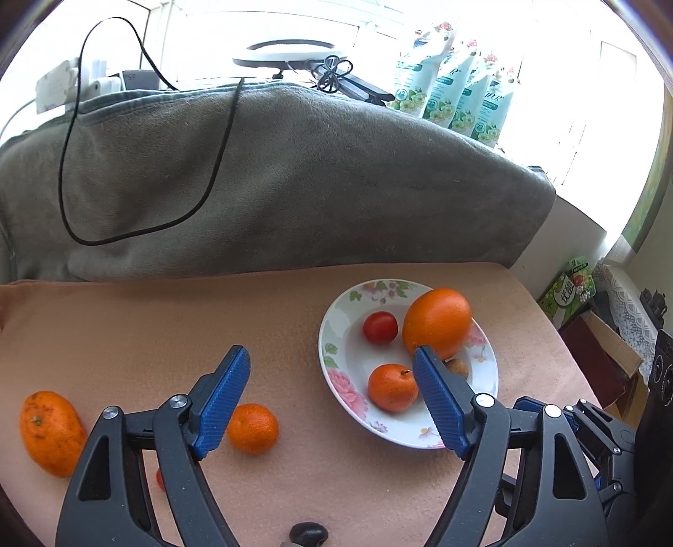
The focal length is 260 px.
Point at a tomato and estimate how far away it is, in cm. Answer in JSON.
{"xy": [381, 327], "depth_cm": 22.8}
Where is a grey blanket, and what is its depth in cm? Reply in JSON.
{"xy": [295, 181], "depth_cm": 19.6}
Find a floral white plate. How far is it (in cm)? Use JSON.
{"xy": [345, 375], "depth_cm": 19.3}
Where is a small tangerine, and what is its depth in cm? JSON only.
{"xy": [253, 428], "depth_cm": 14.0}
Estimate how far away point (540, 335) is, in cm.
29.5
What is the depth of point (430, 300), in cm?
21.7
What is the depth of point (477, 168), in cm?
24.5
